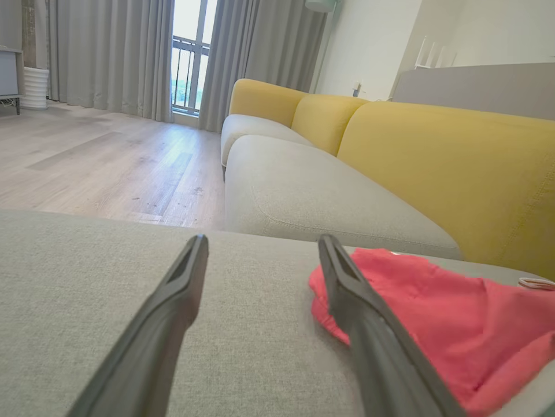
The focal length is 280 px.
From where the picture was taken, the garment at 446,313 is about 23 centimetres away.
The distance separating the surface at 156,61 and the surface at 67,230 is roughly 347 centimetres.
The scene depth at the surface at 66,263 is 26 centimetres.
The surface at 156,61 lies at roughly 315 centimetres from the camera.
The distance from the camera to the surface at 505,354 is 20 centimetres.
The distance from the camera to the surface at 252,53 exceeds that to the surface at 67,230 by 297 centimetres.
